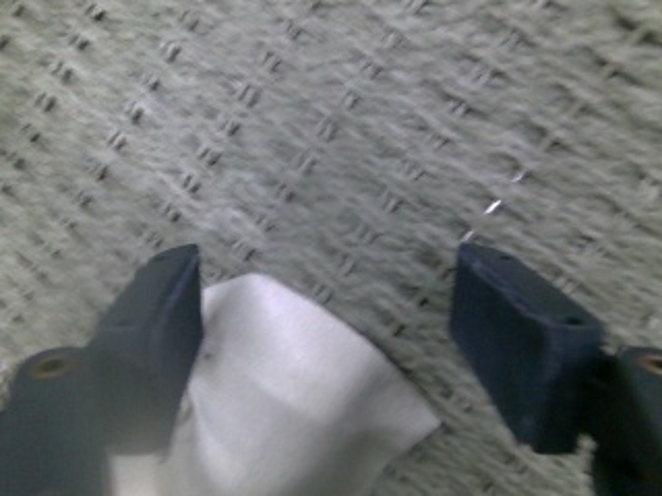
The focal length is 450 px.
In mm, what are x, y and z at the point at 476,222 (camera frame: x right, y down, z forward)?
(39, -7, 124)

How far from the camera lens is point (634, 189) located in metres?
0.120

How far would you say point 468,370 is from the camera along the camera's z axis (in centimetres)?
12.7

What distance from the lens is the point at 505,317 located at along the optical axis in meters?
0.082

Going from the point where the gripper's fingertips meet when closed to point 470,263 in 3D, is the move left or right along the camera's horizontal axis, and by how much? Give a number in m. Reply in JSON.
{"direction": "right", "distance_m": 0.030}

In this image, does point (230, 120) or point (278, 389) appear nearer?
point (278, 389)

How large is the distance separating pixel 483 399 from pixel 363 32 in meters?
0.106

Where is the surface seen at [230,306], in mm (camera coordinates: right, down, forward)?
(-27, 16, 120)

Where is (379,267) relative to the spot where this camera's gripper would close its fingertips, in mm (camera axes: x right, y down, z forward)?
(15, -1, 15)

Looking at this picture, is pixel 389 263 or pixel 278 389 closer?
pixel 278 389

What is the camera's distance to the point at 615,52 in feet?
0.389

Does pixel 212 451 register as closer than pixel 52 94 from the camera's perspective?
Yes

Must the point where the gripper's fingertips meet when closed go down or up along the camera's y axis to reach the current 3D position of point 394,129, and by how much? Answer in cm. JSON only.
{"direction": "up", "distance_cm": 3.9}

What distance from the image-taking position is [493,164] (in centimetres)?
12.3

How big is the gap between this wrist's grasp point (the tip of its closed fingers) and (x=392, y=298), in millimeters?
25

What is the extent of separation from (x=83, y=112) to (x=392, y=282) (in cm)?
10.8

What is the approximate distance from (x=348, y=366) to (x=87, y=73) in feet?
0.388

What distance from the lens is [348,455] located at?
10.7cm

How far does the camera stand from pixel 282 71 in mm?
127

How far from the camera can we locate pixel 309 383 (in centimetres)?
10.4

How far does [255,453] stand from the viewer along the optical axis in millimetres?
108

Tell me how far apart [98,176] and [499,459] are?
0.472ft

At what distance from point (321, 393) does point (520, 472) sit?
64 millimetres

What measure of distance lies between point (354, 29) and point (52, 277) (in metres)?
0.121

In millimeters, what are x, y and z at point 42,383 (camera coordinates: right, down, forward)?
(-39, 19, 58)
